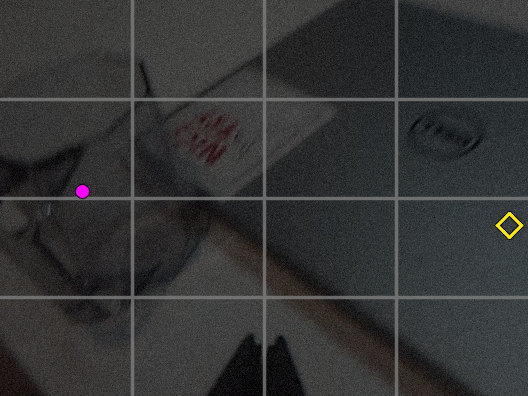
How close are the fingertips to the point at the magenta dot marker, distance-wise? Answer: roughly 17.2 cm
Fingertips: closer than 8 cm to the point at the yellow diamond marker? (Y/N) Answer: N
